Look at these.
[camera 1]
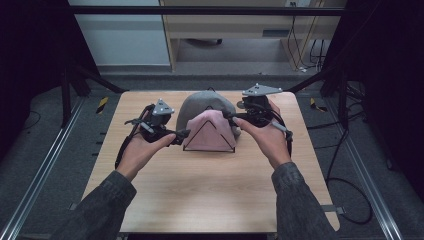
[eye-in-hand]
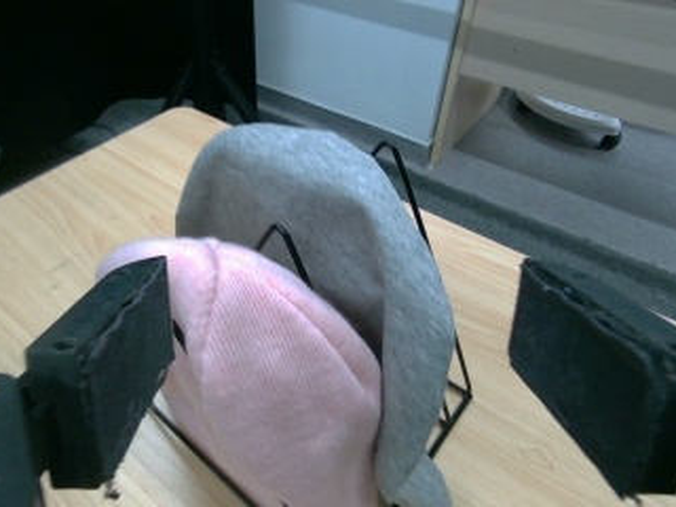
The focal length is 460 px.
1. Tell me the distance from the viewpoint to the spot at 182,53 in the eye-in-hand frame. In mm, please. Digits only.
1460
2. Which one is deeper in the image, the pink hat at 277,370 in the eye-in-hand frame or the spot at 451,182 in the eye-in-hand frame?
spot at 451,182 in the eye-in-hand frame
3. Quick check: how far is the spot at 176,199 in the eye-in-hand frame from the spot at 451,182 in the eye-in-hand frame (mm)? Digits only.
1154
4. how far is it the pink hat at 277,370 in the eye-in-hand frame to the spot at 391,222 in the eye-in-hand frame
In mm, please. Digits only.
75
